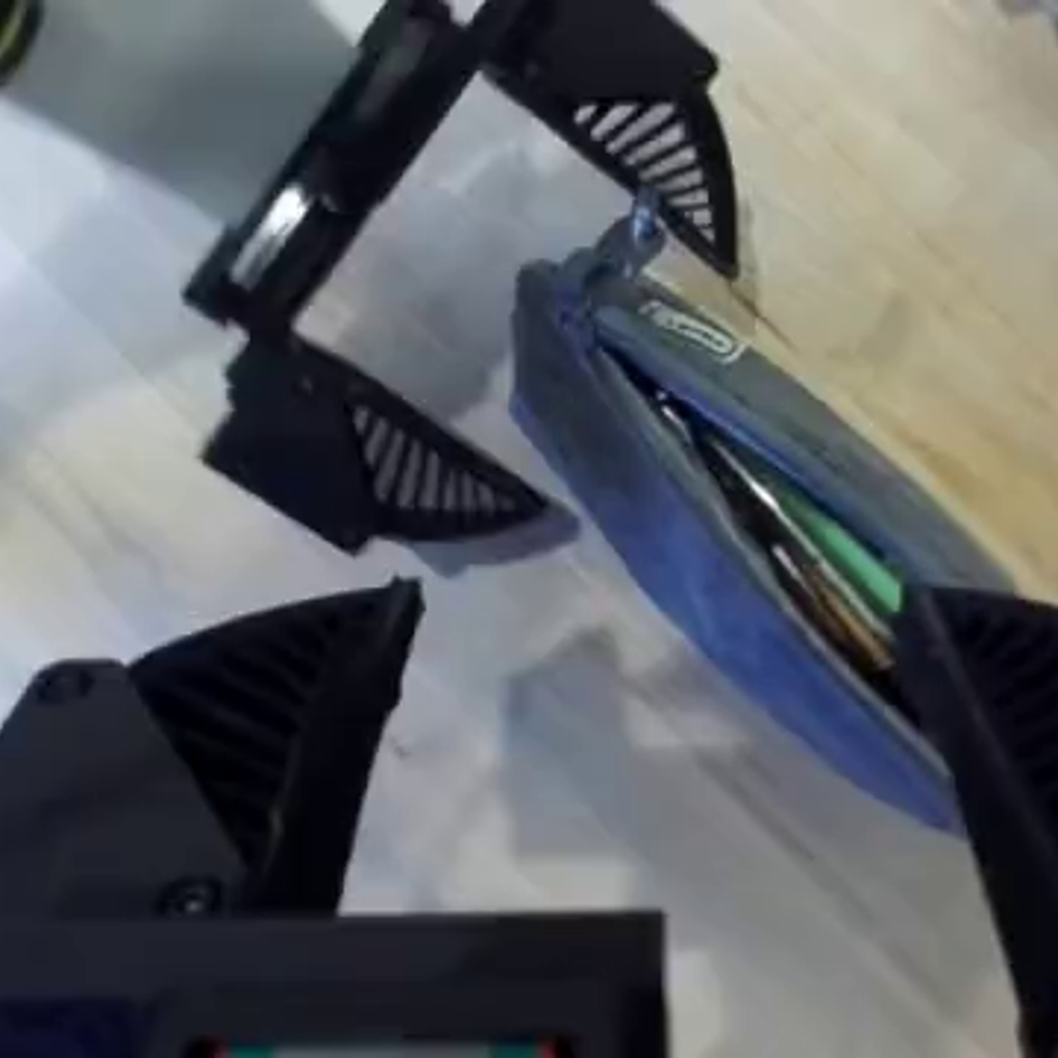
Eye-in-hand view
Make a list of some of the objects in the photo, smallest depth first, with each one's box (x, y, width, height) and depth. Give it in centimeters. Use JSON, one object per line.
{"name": "blue pencil case", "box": [514, 209, 494, 620], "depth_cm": 32.1}
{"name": "green pen", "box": [764, 476, 138, 144], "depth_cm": 32.3}

